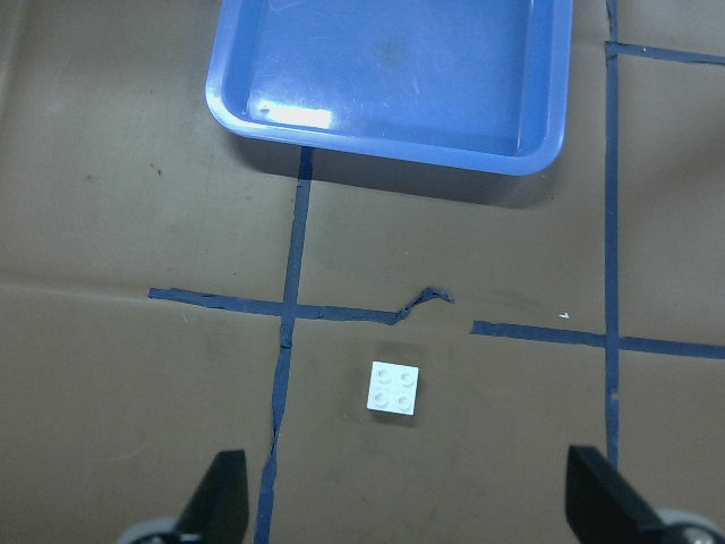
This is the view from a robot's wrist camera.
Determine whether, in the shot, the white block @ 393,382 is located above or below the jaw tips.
above
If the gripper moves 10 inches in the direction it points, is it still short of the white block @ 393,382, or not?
no
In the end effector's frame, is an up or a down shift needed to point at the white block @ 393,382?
down
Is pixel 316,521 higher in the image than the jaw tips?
no
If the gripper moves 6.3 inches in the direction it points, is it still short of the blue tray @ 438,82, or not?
yes
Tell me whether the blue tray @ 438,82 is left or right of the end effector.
right
